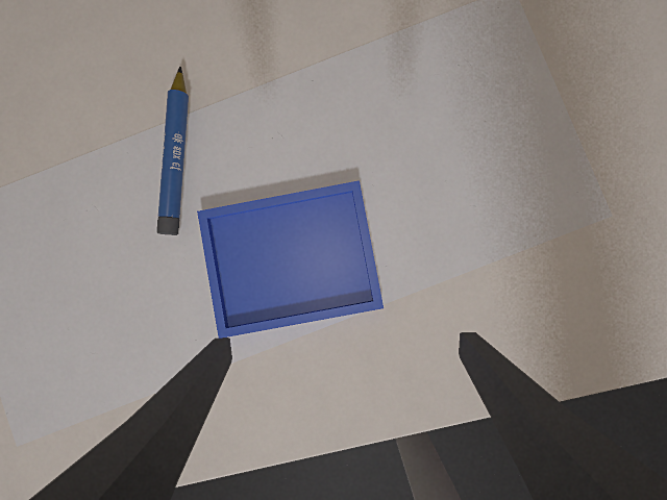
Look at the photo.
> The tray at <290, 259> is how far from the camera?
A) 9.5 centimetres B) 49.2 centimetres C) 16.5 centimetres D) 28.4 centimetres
D
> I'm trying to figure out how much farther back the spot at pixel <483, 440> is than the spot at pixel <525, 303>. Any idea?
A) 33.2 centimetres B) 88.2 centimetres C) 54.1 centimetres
B
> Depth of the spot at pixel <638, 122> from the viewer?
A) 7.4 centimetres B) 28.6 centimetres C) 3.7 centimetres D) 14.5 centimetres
B
